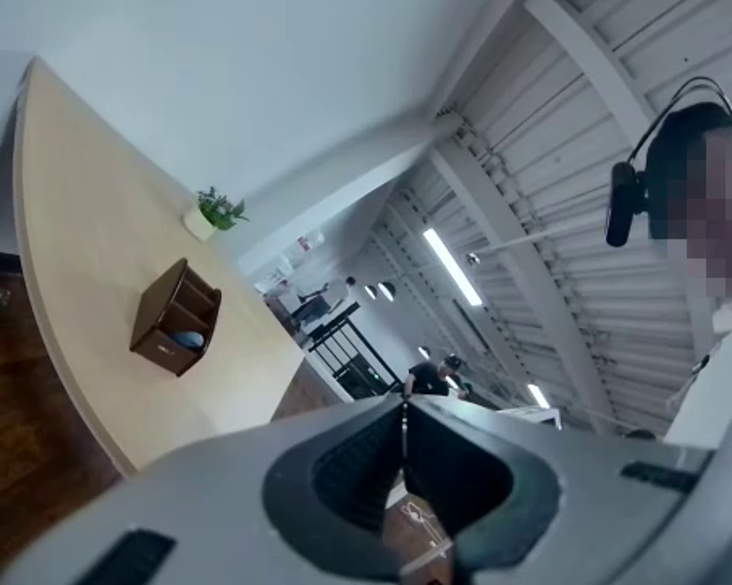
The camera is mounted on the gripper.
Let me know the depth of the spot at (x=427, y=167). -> ~284.3 cm
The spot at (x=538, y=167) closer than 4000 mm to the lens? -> yes
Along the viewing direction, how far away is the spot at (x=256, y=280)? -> ~232.7 cm
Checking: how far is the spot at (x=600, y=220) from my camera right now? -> ~131.1 cm
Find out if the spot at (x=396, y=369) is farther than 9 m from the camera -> no
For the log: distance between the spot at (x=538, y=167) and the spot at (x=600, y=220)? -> ~67.1 cm
